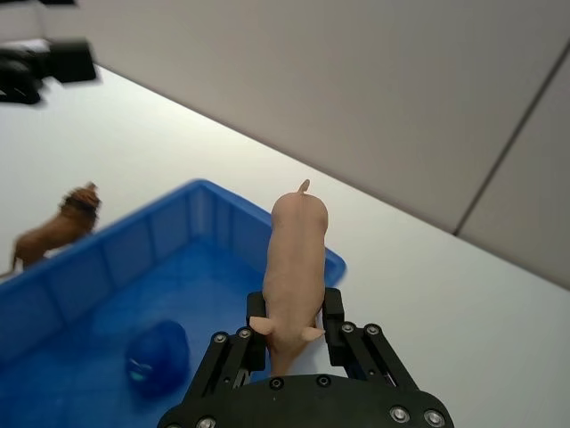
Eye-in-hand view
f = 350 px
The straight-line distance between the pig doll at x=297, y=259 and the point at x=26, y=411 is 9.0 inches.
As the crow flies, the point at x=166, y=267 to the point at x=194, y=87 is 14.8 inches.
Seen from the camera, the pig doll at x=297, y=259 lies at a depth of 6.5 inches.
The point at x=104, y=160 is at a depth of 18.9 inches.
